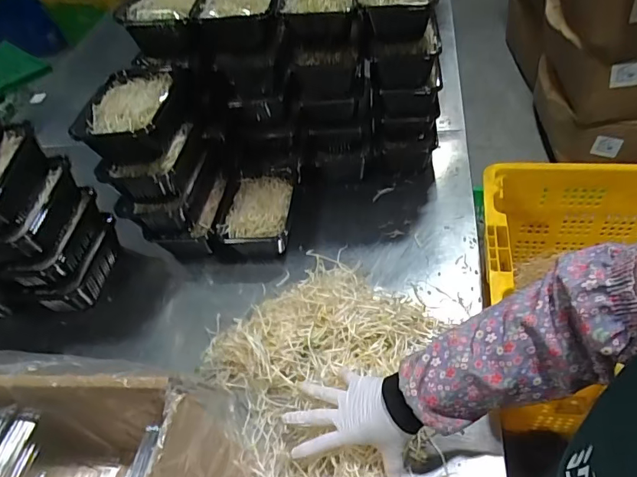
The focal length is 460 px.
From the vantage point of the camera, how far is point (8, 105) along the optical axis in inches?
72.17

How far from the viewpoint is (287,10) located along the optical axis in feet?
2.331

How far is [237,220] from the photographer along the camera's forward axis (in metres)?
0.814

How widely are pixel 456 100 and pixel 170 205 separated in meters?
0.699

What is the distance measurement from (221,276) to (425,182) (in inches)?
16.49

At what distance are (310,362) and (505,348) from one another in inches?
11.87

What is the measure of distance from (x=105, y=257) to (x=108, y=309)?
9.8cm

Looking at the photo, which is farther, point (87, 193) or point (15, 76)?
point (15, 76)

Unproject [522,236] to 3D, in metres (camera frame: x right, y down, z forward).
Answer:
(0.404, -0.004, 0.869)

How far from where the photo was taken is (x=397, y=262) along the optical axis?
0.766 m

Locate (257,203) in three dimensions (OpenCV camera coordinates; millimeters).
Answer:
(-100, -57, 830)

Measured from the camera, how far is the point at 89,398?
0.500m

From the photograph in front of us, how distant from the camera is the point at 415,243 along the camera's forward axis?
78.9 cm

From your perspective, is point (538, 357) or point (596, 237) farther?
point (596, 237)

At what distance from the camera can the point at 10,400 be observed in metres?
0.514

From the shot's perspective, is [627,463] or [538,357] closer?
[627,463]

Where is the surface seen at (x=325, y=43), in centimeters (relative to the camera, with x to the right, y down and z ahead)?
(1.6, -29.3, 73.2)

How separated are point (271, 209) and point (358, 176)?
18.7 centimetres

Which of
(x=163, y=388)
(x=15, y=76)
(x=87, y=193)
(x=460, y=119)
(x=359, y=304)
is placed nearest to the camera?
(x=163, y=388)

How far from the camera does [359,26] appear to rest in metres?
0.711

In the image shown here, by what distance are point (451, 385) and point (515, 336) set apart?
0.273 feet

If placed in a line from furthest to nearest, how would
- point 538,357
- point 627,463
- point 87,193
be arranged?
point 87,193 > point 538,357 > point 627,463

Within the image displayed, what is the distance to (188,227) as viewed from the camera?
811 millimetres
